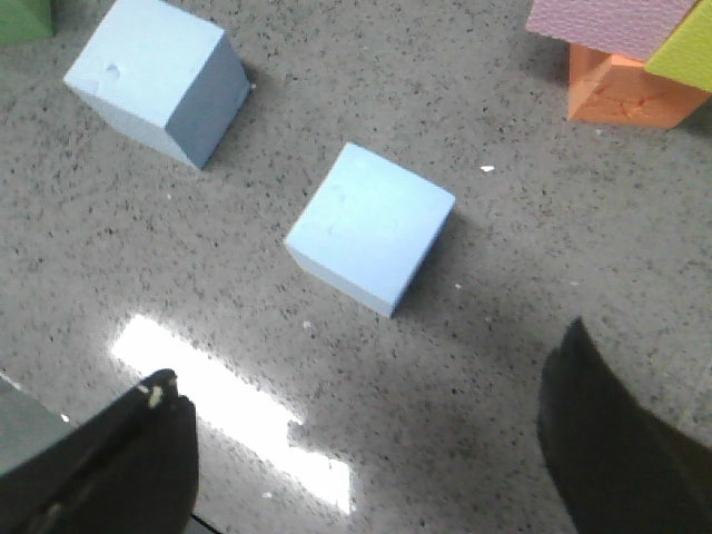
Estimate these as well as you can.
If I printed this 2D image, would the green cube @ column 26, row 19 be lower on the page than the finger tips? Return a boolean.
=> False.
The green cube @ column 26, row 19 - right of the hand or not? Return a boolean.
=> False
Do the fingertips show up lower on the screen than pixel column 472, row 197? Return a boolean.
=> True.
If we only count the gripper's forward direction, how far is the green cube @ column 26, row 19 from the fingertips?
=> Looks like 254 mm.
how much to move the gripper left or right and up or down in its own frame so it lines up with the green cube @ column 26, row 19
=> Move the gripper 198 mm to the left and 86 mm up.
